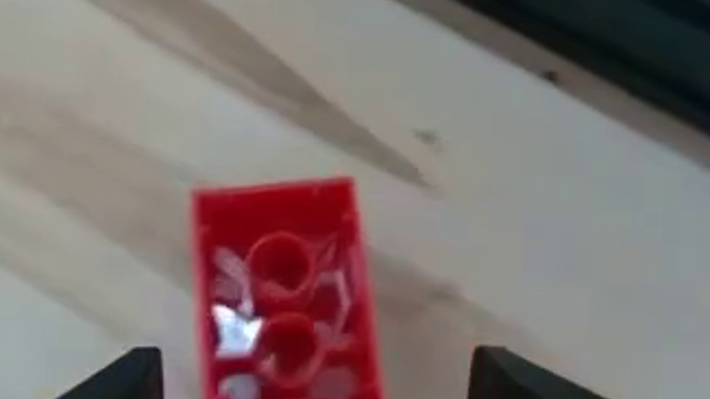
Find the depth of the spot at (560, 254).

6.3 in.

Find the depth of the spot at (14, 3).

6.8 in.

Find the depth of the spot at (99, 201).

6.1 in.

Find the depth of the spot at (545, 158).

6.7 in.

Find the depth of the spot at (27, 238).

5.9 in.

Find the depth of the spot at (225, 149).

6.4 in.

